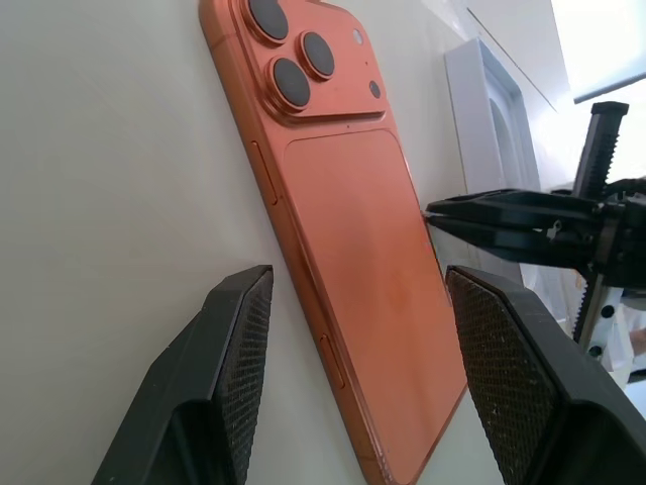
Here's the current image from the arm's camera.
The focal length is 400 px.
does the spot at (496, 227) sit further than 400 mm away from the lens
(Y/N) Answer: N
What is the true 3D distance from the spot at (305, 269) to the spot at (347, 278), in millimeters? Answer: 16 mm
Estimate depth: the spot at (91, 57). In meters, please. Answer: 0.085 m
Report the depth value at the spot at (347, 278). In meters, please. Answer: 0.122 m
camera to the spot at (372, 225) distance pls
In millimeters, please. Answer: 141 mm
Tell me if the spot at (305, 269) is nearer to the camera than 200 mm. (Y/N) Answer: Y
